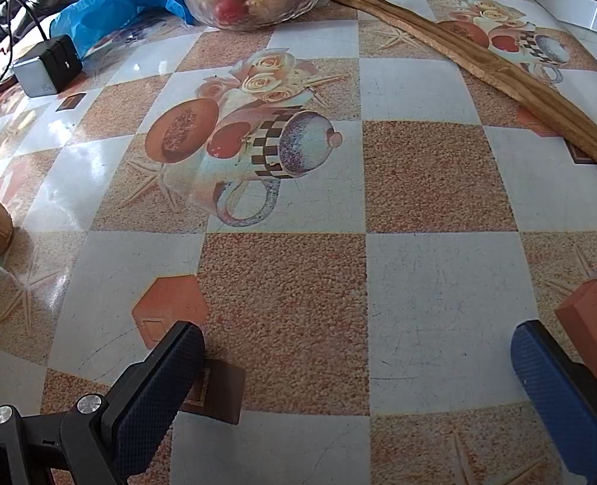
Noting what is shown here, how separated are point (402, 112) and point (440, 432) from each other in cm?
14.6

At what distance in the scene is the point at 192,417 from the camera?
106 mm

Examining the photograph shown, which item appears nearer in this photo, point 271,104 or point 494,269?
point 494,269

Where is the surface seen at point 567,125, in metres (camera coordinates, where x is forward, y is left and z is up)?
(0.139, -0.133, 0.058)

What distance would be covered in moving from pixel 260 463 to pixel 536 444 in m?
0.086

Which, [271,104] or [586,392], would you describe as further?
[271,104]

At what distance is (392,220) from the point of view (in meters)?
0.136

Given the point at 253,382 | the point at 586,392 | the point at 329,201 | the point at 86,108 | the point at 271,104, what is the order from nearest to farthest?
1. the point at 586,392
2. the point at 253,382
3. the point at 329,201
4. the point at 271,104
5. the point at 86,108

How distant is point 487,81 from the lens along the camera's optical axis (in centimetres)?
17.2

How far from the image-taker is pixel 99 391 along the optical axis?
0.371 feet

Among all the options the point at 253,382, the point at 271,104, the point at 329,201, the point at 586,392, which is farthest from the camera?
the point at 271,104

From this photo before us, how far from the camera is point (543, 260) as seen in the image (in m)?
0.116

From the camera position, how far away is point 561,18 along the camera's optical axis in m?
1.167

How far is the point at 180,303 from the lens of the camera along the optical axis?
0.423 feet

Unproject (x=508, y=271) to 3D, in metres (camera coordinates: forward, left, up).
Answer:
(0.117, -0.076, -0.012)

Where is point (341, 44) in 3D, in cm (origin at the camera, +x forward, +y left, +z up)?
(21.6, -2.5, 13.1)

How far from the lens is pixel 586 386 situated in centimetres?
6.2

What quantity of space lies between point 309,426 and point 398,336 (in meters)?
0.040

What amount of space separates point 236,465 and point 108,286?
0.283 feet

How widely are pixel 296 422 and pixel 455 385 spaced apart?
0.050m

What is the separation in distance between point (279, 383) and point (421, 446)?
4.8cm

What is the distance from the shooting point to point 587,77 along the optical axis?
0.170 meters

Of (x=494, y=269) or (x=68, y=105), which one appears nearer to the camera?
(x=494, y=269)
